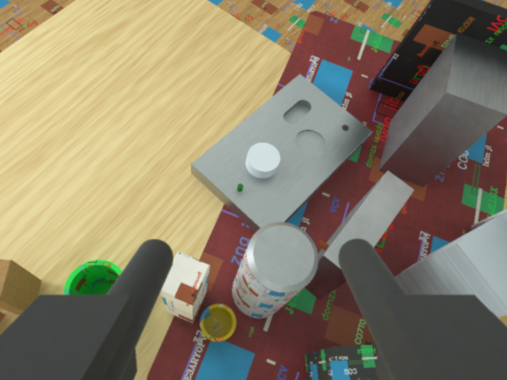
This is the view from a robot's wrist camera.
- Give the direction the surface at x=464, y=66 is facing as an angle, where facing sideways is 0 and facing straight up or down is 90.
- 90°
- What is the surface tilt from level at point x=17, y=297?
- 90°
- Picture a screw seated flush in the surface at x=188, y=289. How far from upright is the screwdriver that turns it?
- 0°
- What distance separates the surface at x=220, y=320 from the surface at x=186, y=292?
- 11 centimeters
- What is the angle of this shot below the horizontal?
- 64°
